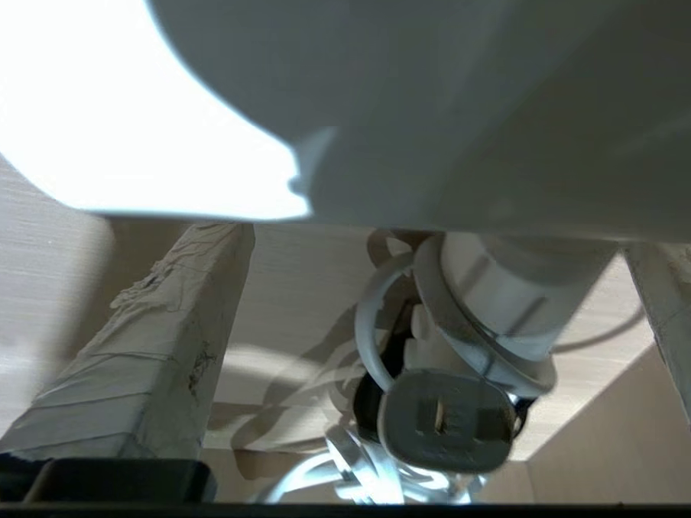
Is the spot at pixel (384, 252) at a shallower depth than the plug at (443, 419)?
no
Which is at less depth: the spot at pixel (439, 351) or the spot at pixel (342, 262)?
spot at pixel (439, 351)
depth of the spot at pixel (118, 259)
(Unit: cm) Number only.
15.1
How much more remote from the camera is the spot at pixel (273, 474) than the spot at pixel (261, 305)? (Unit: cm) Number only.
6.3
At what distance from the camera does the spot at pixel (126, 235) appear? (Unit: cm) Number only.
14.5
